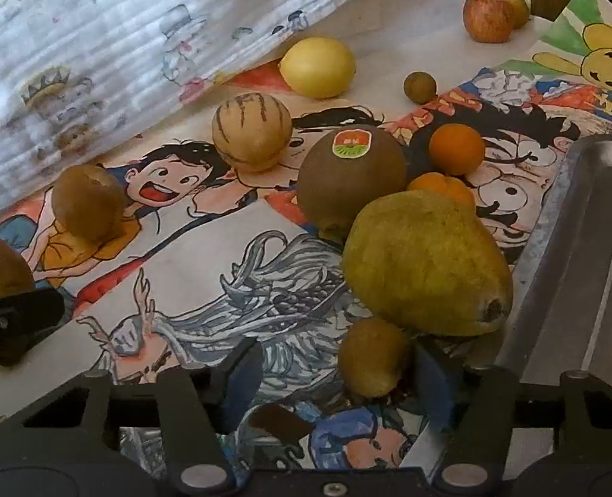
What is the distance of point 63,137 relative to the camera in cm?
26.8

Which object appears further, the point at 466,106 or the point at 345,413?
the point at 466,106

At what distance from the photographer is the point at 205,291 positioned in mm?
206

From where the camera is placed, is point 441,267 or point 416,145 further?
point 416,145

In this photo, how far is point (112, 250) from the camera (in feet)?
0.822

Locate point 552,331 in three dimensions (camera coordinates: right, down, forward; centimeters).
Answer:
(10.1, 3.5, 16.2)

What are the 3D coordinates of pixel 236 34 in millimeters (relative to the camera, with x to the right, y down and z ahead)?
(-57, -167, 318)

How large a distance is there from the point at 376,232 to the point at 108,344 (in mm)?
134

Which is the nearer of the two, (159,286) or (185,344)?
(185,344)

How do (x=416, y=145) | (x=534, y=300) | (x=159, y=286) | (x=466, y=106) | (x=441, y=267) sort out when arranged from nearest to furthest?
(x=441, y=267) → (x=534, y=300) → (x=159, y=286) → (x=416, y=145) → (x=466, y=106)

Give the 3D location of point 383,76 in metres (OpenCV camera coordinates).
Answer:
(0.071, -0.159, 0.386)

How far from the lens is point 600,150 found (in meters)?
0.237

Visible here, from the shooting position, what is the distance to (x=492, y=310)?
140 millimetres

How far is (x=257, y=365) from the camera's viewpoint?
0.124 meters

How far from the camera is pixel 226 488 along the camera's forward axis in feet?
0.179

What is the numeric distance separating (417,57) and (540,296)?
0.331 metres

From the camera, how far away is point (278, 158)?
0.280 metres

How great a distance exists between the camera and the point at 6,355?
182mm

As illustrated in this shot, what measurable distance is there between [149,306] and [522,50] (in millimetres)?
453

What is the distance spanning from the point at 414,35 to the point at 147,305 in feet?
1.379

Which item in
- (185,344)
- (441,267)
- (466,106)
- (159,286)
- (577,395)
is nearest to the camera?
(577,395)

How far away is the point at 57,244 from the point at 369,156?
0.208m

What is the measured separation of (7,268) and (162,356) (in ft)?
0.323
